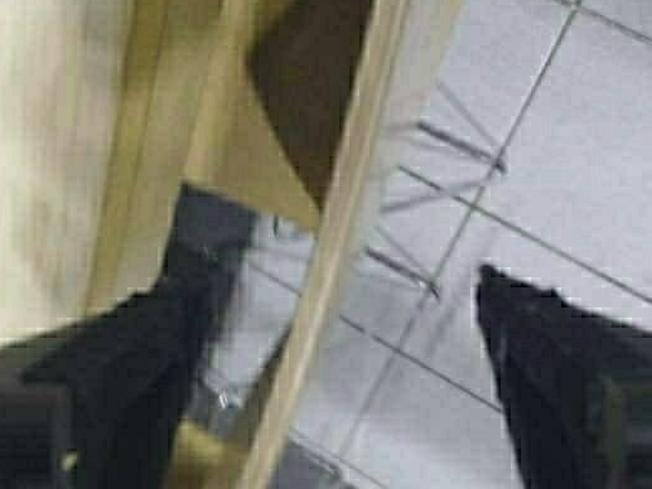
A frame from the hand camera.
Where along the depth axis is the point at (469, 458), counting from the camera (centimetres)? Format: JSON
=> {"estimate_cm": 127.1}
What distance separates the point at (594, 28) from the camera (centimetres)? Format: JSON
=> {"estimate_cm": 89.2}
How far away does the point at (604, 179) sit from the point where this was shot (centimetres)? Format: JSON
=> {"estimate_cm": 96.9}
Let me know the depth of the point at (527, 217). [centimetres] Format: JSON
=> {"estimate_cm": 103.7}
